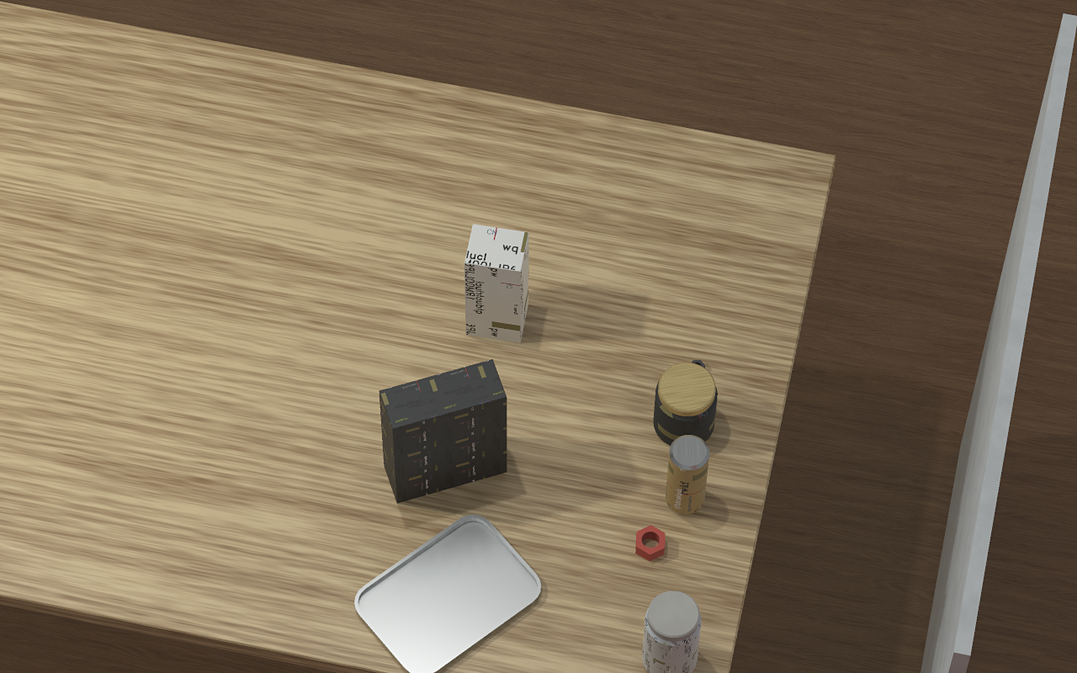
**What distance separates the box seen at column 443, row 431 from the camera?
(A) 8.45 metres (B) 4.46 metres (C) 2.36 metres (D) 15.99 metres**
B

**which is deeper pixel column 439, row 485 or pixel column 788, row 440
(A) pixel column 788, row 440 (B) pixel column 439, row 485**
A

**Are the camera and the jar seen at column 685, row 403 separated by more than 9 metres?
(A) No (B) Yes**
A

